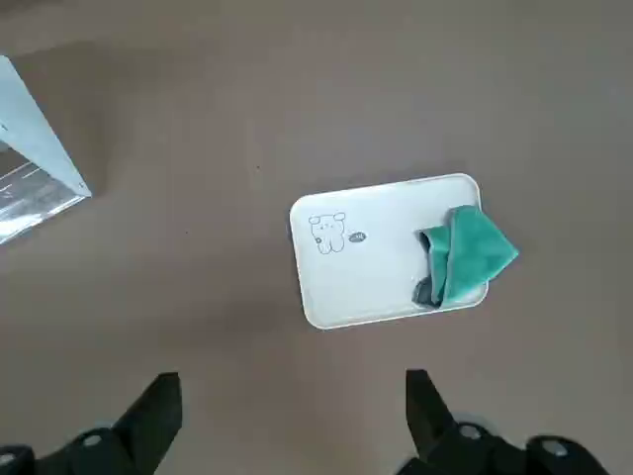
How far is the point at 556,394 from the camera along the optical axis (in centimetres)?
66.5

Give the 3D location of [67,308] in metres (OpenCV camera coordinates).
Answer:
(-0.409, 0.113, 0.622)

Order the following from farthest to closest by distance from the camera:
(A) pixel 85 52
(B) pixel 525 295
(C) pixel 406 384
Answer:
(B) pixel 525 295
(A) pixel 85 52
(C) pixel 406 384

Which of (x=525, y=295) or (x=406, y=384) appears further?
(x=525, y=295)

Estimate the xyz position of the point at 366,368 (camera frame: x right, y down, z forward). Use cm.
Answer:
(8.2, 22.0, 64.9)

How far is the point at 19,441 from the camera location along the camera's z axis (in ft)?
2.109

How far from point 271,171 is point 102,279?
1.071ft

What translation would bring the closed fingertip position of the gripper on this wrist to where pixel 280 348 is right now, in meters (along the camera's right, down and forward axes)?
(-0.054, 0.129, 0.484)

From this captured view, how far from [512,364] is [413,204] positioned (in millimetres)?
330

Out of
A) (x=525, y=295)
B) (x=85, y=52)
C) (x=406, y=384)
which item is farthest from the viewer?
(x=525, y=295)

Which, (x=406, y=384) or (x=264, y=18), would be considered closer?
(x=406, y=384)

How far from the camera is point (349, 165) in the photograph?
0.612m

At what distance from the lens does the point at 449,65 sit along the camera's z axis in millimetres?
601

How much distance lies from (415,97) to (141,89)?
16.85 inches

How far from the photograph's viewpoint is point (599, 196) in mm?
630

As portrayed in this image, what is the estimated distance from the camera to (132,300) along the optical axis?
0.624m

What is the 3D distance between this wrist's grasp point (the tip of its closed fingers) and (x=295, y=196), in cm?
47.5

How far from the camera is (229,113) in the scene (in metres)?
0.598

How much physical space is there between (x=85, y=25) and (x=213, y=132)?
24.6 cm

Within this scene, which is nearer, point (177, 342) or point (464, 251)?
point (464, 251)

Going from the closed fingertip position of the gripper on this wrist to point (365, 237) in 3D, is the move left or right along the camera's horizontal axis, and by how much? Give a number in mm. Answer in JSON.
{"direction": "right", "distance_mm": 86}

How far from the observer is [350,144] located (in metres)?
0.609

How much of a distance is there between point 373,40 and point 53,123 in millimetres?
513

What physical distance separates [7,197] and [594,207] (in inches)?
37.32

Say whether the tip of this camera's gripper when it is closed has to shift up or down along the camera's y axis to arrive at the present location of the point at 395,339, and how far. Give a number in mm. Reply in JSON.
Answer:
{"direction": "down", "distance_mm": 115}

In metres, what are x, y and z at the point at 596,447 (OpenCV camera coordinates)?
(0.497, 0.371, 0.678)

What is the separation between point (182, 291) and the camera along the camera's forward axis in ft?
2.049
